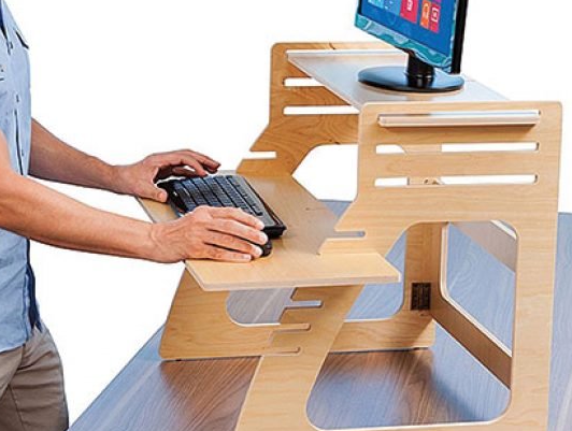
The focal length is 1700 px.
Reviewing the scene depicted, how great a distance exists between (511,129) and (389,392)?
67 centimetres

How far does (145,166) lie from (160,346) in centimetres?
40

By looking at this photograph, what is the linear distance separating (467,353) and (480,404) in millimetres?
284

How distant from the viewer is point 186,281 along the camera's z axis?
3613 millimetres

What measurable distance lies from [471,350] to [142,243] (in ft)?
2.72

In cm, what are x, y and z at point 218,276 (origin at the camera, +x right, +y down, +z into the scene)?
(-12, 11, 300)

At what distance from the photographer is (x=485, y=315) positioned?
395 centimetres

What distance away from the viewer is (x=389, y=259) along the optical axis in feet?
14.0

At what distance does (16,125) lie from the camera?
337cm

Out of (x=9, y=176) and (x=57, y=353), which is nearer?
(x=9, y=176)

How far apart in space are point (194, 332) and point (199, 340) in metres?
0.02

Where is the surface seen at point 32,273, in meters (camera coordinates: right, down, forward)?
(-0.53, 0.12, 3.51)

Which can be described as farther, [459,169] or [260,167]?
[260,167]

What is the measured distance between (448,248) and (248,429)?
143cm

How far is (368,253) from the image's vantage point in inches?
123

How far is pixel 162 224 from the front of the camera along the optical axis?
3.11 m

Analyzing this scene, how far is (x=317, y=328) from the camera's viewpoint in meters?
3.14

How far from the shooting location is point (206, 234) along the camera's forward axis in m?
3.10

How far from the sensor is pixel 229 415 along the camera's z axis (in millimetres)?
3368

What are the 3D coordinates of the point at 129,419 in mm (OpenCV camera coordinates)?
(-305, 398, 3305)
